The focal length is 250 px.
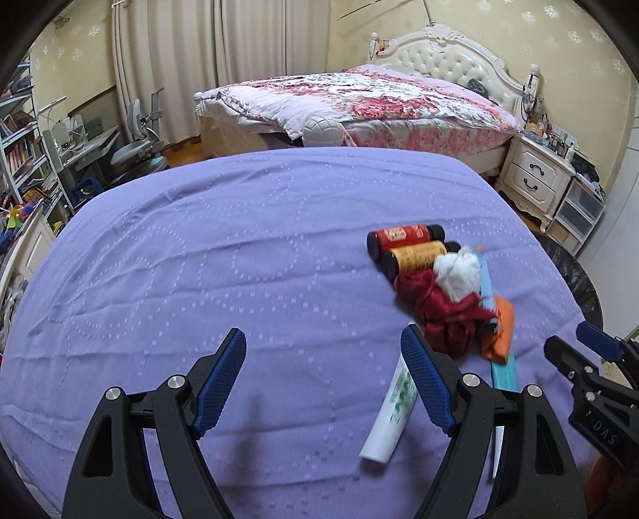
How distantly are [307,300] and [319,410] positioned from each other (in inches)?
3.03

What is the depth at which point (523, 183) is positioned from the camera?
48.17 inches

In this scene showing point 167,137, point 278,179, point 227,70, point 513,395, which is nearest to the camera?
point 513,395

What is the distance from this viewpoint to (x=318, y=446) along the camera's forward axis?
0.355 feet

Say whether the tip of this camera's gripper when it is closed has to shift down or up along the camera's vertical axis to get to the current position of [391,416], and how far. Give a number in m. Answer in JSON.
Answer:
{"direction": "down", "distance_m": 0.042}

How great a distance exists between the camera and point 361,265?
19.4cm

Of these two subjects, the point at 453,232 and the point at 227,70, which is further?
the point at 227,70

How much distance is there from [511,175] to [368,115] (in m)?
1.461

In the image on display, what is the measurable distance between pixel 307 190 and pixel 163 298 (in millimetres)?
189

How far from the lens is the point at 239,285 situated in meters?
0.181

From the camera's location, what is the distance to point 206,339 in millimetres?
149

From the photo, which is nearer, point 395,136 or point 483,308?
point 483,308

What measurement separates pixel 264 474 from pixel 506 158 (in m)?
2.017

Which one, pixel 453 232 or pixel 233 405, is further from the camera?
pixel 453 232

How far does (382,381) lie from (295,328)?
65 mm

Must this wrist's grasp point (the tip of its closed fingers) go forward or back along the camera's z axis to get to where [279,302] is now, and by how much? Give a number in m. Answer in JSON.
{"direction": "forward", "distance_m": 0.040}

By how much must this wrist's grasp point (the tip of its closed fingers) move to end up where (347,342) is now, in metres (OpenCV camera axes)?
(0.016, 0.012, 0.020)

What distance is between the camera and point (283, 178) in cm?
29.0

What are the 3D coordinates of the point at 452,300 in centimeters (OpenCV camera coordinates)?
(8.5, 2.1, 14.3)

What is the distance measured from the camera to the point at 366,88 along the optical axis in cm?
92.7

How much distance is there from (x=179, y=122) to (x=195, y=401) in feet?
9.457

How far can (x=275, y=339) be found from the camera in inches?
5.96

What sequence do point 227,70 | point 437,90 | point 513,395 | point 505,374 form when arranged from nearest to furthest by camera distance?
point 513,395, point 505,374, point 437,90, point 227,70

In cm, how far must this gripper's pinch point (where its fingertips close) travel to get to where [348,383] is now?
3.6

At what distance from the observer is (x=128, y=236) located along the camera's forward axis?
220mm

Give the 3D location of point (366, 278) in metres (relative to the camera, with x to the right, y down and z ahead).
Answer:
(0.033, 0.008, 0.186)

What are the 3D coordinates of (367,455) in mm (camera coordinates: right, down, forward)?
(21, 90, 91)
